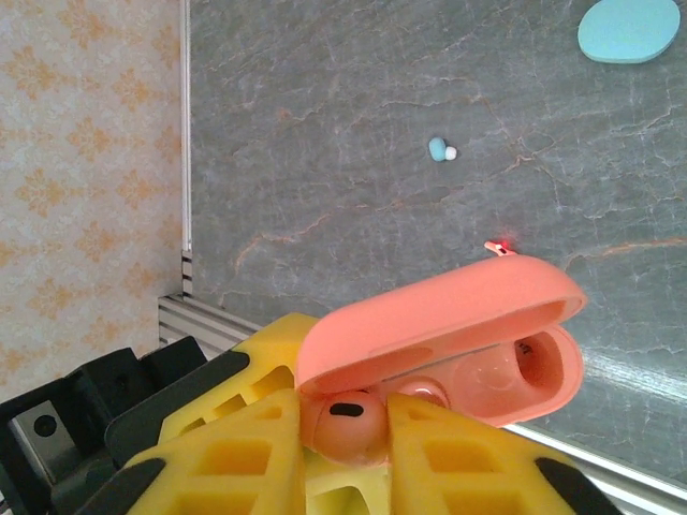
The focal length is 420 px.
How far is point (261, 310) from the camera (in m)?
0.57
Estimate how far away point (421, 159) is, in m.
0.41
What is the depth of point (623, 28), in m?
0.29
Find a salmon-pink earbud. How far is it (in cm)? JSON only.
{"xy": [345, 426], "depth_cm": 8.4}
